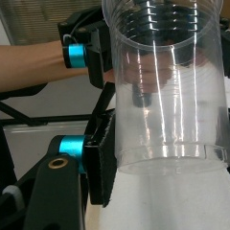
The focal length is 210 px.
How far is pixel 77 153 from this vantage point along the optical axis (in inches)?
3.17

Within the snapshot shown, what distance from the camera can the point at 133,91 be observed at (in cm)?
8.3

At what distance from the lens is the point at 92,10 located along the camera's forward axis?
17.3cm

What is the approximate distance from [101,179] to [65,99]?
6.083 feet

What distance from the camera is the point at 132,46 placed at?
0.085 metres

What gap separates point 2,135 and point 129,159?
0.497 metres

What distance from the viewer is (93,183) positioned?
0.265ft

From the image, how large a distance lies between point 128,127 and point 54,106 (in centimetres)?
176.9

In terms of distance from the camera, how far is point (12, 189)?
7.1cm

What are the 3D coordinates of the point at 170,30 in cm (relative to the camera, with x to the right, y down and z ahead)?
(2.2, -3.4, 8.1)

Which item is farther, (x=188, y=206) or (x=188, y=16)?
(x=188, y=206)

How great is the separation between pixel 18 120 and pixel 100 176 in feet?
5.411

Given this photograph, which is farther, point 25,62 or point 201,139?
point 25,62

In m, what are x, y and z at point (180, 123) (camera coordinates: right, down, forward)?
(0.024, 0.003, 0.074)

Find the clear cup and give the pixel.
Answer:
[167, 90]

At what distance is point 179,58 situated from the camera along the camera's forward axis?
0.078m

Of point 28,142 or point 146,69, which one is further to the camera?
point 28,142

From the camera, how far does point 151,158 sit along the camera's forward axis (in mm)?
74
